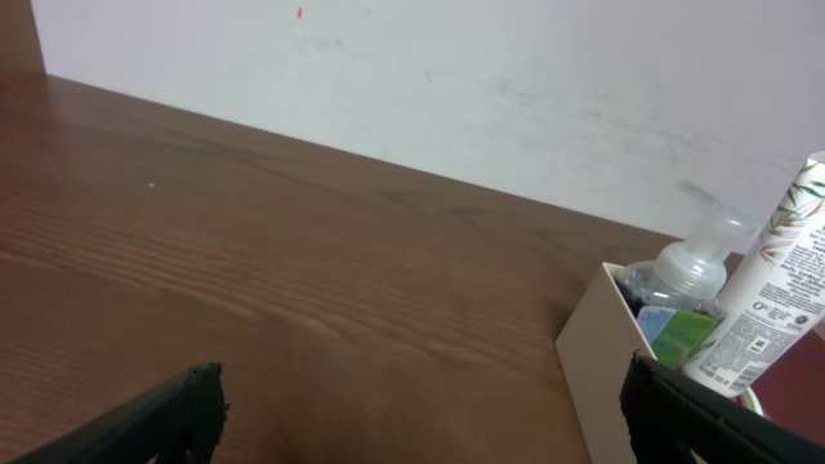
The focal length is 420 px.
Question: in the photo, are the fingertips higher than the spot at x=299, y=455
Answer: Yes.

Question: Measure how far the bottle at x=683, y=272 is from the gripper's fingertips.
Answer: The bottle at x=683, y=272 is 256 mm away.

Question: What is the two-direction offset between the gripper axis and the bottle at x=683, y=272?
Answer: Move the gripper 179 mm right and 74 mm down.

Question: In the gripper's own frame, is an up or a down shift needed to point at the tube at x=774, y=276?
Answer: In the gripper frame, pointing straight at the tube at x=774, y=276 requires the gripper to move down.

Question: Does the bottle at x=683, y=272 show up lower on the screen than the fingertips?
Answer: No.

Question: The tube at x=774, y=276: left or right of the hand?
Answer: My answer: right.

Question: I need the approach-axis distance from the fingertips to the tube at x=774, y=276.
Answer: 170 mm.

